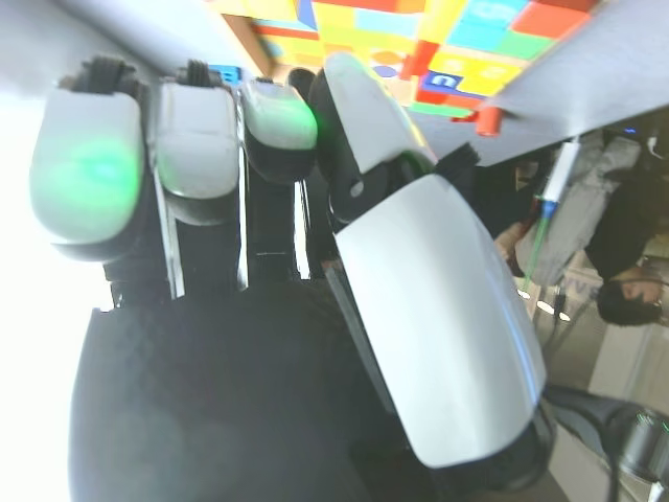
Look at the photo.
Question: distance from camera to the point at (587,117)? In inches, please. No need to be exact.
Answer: It's 15 inches away.

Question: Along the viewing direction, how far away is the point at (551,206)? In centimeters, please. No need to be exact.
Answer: Roughly 52 centimeters from the viewpoint.

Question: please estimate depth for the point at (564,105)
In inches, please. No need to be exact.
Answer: The camera is 14 inches from the point at (564,105).

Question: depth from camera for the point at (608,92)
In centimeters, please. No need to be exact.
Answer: Looks like 32 centimeters.

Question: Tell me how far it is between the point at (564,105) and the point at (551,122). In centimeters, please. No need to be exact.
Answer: Close to 7 centimeters.

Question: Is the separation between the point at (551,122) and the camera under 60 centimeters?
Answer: Yes

